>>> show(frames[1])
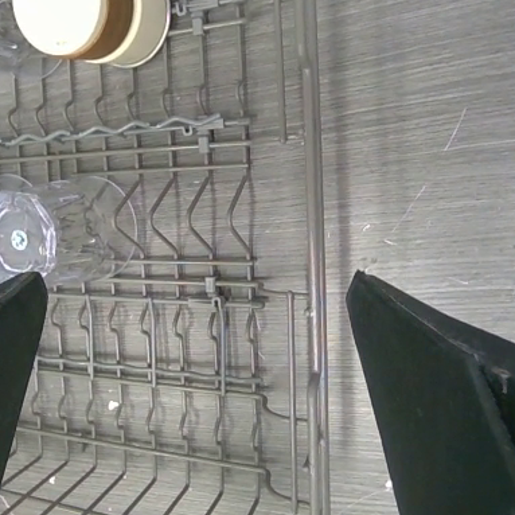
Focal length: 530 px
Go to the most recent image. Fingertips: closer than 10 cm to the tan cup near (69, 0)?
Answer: no
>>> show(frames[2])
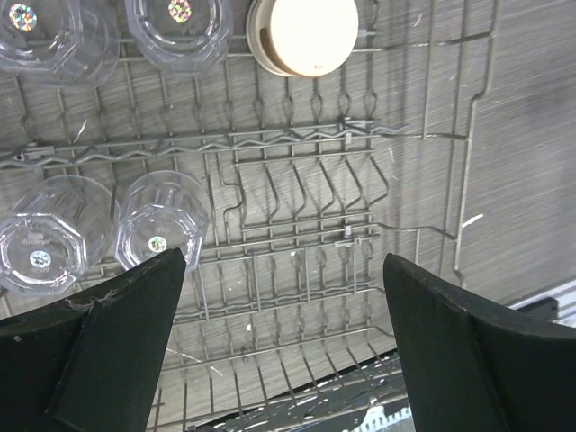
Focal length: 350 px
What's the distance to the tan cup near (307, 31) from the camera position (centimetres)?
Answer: Close to 24.3 cm.
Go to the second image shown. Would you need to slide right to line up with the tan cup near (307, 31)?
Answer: yes
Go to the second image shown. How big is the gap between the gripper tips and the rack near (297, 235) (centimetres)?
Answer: About 24.1 cm straight-line.
